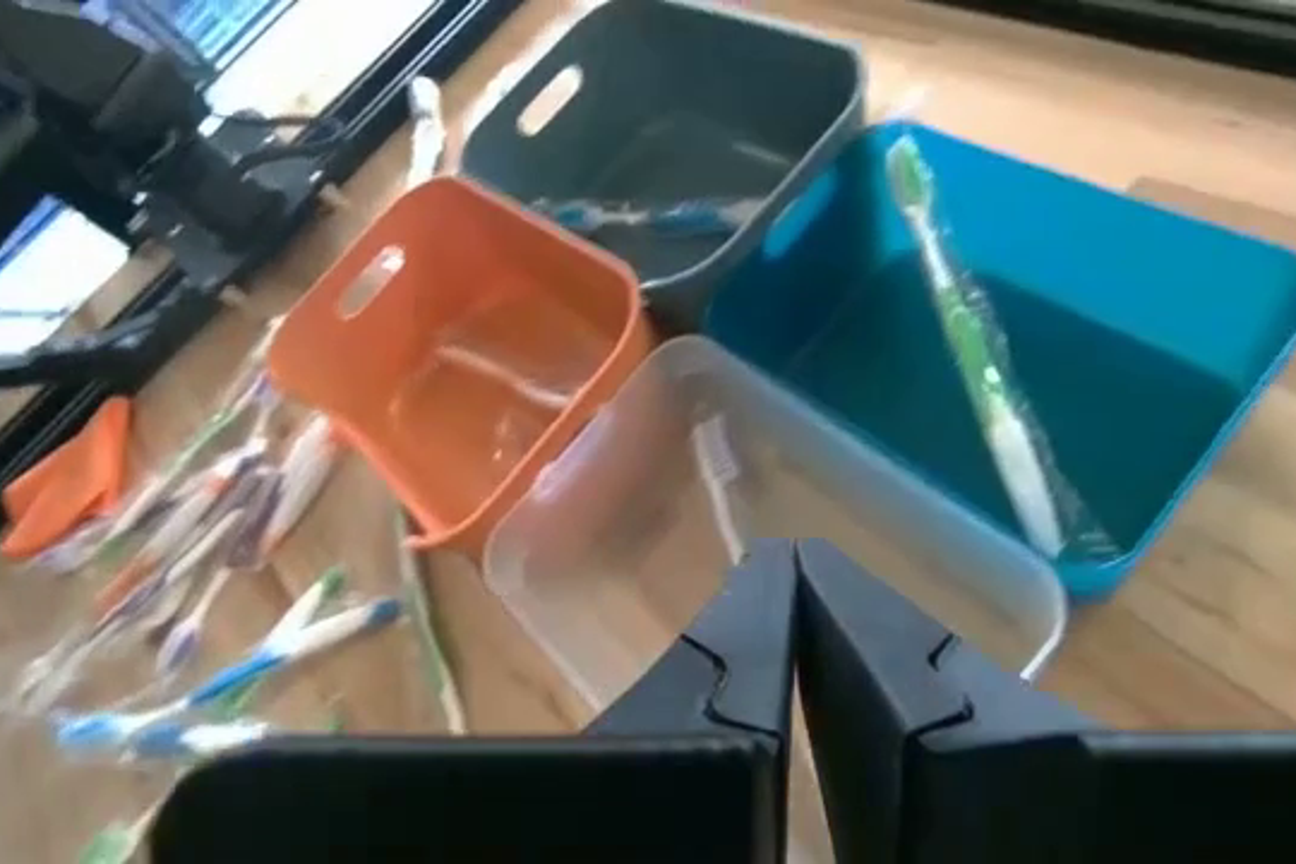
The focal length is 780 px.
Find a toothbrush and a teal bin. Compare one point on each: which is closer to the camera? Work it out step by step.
Toothbrush: at (92, 733), depth ≈ 39.9 cm
Teal bin: at (1158, 310), depth ≈ 30.1 cm
Compare the depths: 30.1 < 39.9
Answer: teal bin
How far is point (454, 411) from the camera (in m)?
0.435
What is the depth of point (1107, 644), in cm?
27.1
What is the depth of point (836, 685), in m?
0.079
